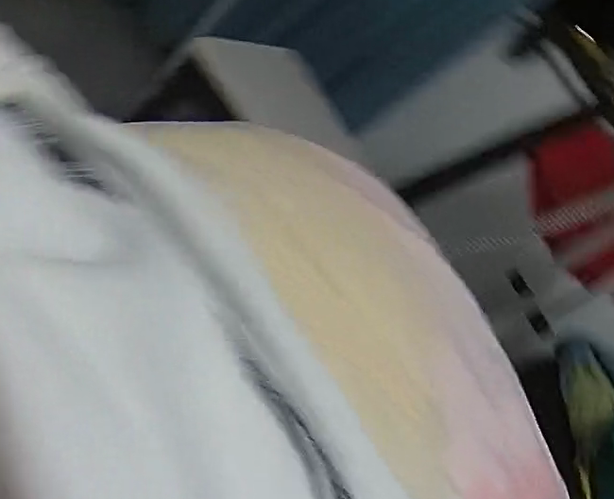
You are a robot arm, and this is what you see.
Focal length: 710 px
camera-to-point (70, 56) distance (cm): 177
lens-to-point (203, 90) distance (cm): 127
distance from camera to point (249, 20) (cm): 209
